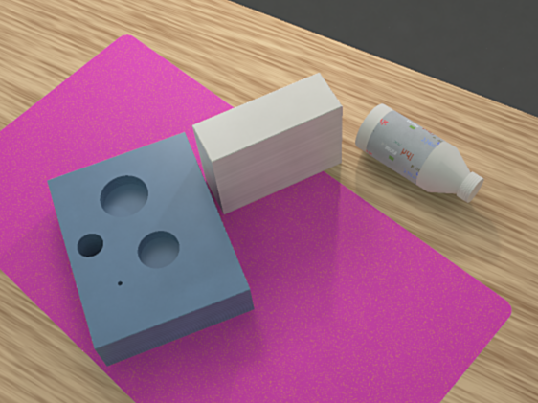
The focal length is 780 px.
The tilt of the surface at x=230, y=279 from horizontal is 0°.
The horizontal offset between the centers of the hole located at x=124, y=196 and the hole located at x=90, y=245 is 2.5 inches.
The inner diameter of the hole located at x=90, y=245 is 1.1 inches.
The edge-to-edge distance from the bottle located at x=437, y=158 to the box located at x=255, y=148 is 0.7 inches.
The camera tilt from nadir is 31°.
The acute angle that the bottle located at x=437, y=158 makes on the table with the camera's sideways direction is 41°.
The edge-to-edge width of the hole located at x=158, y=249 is 1.7 inches.
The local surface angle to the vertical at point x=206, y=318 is 0°.
